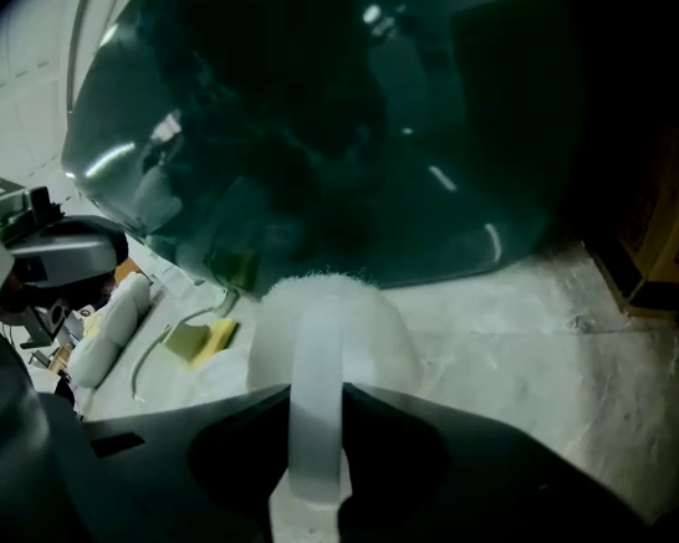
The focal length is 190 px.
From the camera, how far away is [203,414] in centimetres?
5.6

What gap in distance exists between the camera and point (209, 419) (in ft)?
0.178

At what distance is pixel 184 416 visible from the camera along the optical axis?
0.168 feet

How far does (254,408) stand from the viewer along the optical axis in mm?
66

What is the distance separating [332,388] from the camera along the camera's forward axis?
0.082 metres

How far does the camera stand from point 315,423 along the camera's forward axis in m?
0.072

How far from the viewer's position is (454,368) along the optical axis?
0.166 meters

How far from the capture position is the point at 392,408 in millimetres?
66

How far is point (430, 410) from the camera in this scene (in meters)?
0.065
